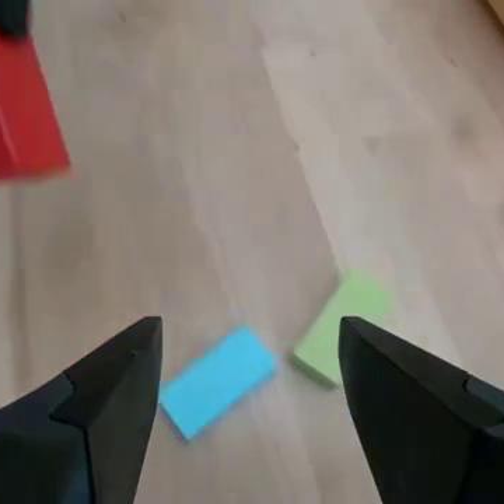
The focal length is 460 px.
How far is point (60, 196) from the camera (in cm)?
29.9
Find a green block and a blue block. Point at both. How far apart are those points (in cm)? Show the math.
Green block: pixel (361, 300), depth ≈ 25.1 cm
Blue block: pixel (234, 368), depth ≈ 23.6 cm
Difference in the image plane ≈ 7.9 cm
Depth difference = 25.1 - 23.6 = 1.5 cm
Straight-line distance = √(difference in the image plane² + depth difference²) = √(7.9² + 1.5²) = 8.0 cm
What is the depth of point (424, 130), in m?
0.303
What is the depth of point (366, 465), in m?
0.228
